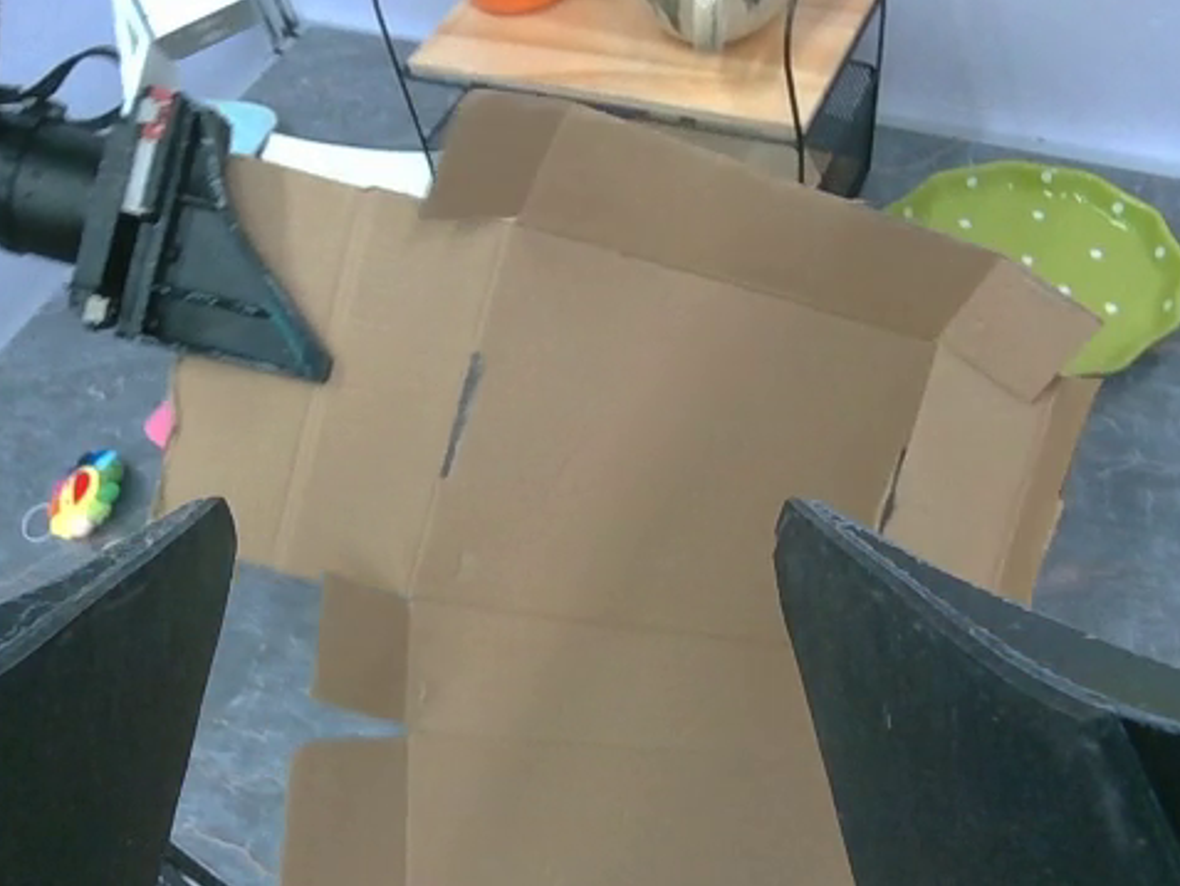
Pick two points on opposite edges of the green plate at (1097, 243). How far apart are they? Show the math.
Real size ≈ 17.2 cm
Edges: (977, 166), (1161, 335)
Apparent size = √((1161 − 977)² + (335 − 166)²) = 250 px
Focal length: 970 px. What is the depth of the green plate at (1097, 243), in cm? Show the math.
Depth = focal length × real size / apparent size = 970 × 17.2 / 250 = 66.7 cm
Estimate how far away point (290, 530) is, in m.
0.418
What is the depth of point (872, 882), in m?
0.111
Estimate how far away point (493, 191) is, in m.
0.398
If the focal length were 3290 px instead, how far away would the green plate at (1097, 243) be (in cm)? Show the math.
Depth = focal length × real size / apparent size = 3290 × 17.2 / 250 = 226.4 cm
